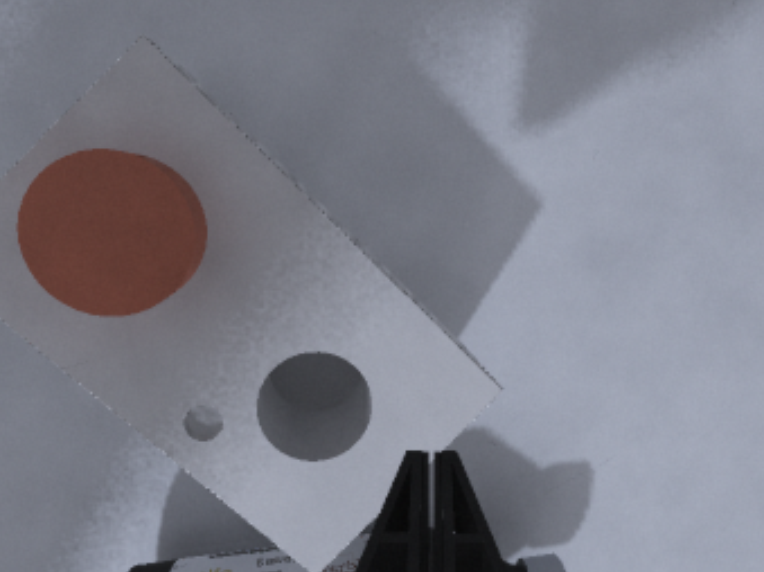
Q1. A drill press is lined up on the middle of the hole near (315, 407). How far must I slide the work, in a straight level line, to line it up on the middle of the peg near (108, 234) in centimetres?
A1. 6.7 cm

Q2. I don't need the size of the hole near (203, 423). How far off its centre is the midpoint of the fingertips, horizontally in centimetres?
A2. 5.5 cm

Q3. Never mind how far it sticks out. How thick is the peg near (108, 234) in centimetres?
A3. 3.9 cm

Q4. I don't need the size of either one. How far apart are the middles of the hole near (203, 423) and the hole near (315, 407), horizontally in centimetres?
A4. 3.0 cm

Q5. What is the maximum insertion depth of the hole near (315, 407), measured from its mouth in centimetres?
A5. 4.3 cm

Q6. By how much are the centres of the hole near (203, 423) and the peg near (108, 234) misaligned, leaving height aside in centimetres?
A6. 5.5 cm

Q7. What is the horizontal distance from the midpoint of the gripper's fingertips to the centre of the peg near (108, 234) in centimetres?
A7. 8.7 cm

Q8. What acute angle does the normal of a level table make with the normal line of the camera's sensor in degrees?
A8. 10°

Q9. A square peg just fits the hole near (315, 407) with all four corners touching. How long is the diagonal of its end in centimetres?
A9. 3.2 cm

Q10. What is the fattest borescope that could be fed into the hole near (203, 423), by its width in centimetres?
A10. 1.0 cm

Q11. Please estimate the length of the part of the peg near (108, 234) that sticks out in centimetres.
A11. 1.6 cm

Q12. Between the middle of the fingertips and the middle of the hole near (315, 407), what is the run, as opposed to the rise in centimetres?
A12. 2.5 cm

